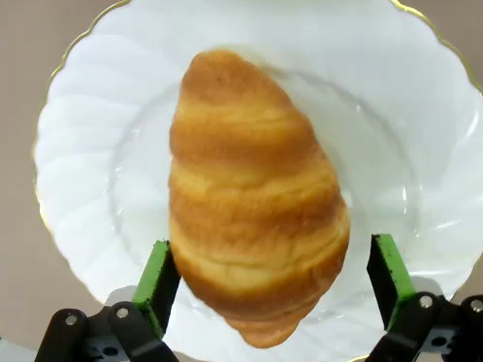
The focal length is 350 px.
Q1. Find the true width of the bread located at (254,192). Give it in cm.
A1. 6.2

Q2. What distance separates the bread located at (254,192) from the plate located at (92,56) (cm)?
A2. 8.2

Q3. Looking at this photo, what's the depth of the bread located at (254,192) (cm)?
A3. 10.7

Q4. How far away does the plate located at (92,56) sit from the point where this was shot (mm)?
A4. 123

